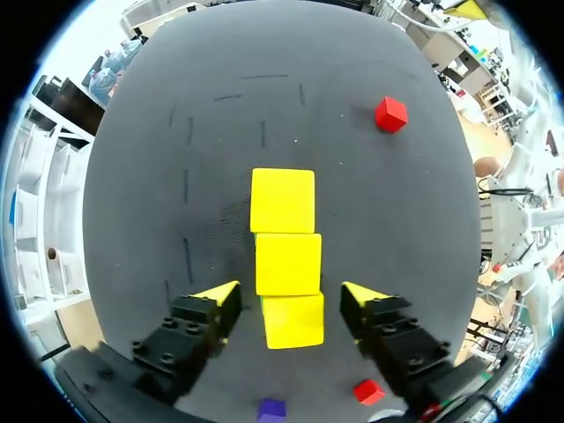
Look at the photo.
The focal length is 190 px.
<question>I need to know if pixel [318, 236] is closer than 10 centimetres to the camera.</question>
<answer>Yes.</answer>
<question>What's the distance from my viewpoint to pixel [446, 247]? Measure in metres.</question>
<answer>0.192 metres.</answer>
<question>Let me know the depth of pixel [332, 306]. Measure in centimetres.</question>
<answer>17.2 centimetres.</answer>
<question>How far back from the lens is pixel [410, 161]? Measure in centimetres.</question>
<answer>19.5 centimetres.</answer>
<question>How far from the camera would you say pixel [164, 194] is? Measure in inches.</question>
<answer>6.5 inches.</answer>
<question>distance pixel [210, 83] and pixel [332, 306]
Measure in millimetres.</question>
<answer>305 millimetres.</answer>
